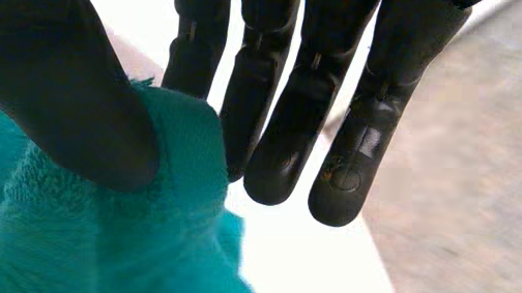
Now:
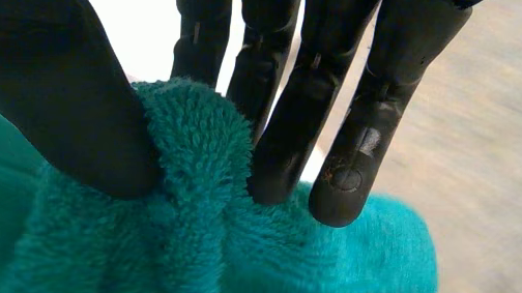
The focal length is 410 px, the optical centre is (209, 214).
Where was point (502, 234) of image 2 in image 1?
out of view
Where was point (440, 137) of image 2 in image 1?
out of view
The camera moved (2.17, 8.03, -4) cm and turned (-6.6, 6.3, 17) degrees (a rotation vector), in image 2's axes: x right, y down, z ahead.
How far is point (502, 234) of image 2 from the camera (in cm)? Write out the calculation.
In image 1: out of view, so can't triangulate
Estimated depth ≈ 53.0 cm
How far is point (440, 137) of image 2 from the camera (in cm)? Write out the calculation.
In image 1: out of view, so can't triangulate
Estimated depth ≈ 59.3 cm
